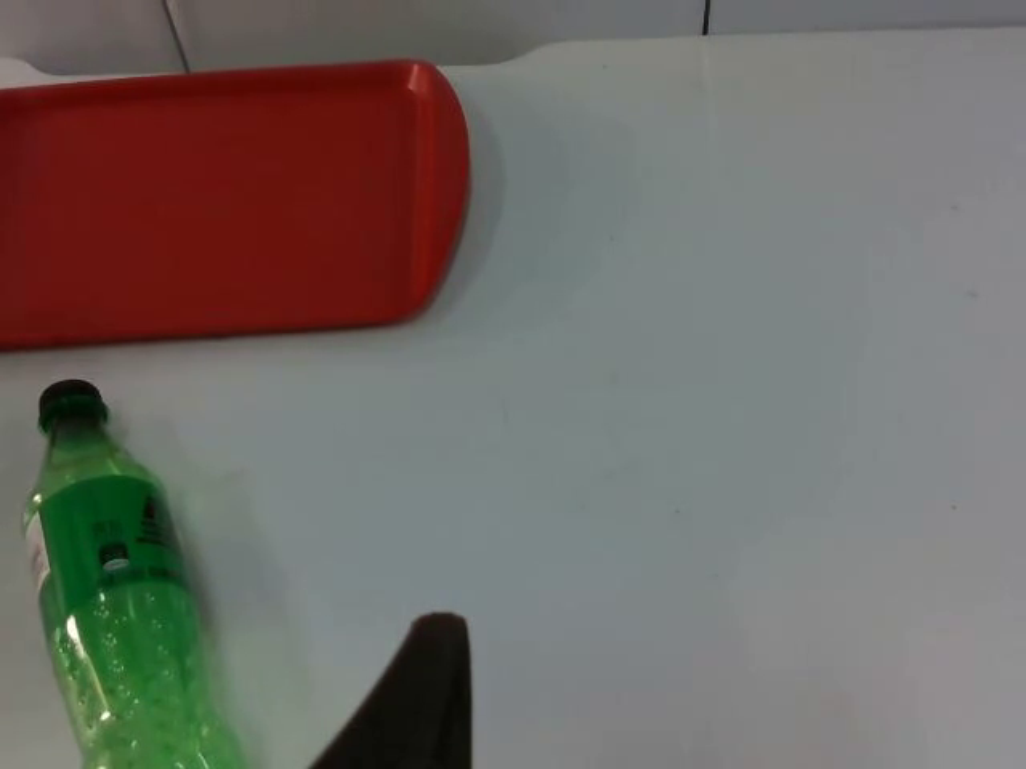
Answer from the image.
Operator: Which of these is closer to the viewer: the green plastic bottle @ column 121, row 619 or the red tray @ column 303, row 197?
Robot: green plastic bottle
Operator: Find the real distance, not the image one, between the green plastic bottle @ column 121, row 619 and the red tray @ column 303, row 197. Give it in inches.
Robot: 13
